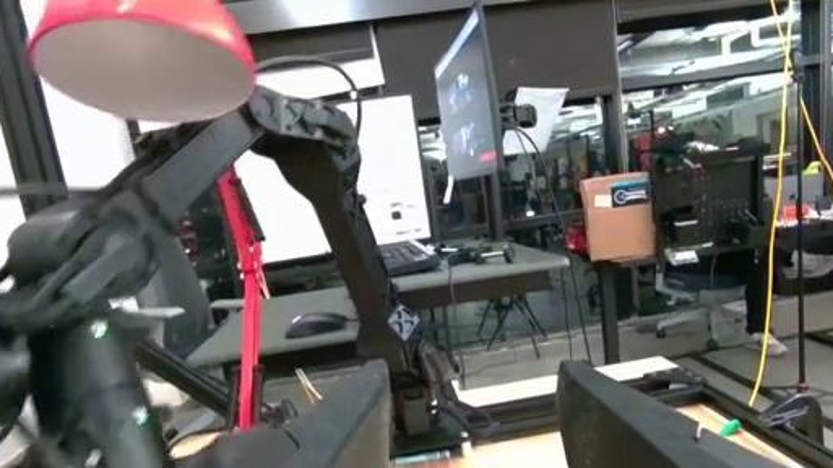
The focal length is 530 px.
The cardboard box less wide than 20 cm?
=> no
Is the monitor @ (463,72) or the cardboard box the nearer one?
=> the monitor
